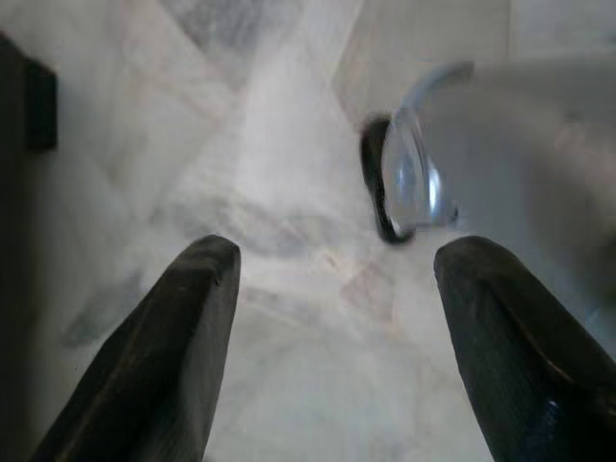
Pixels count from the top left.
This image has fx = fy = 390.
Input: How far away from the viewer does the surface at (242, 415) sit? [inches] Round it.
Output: 25 inches
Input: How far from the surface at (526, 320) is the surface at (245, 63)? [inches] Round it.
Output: 23 inches
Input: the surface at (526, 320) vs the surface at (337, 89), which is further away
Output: The surface at (337, 89)
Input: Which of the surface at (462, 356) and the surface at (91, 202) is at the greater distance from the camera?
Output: The surface at (91, 202)
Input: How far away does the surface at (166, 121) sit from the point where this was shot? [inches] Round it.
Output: 24 inches
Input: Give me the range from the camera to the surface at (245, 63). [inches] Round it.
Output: 23 inches
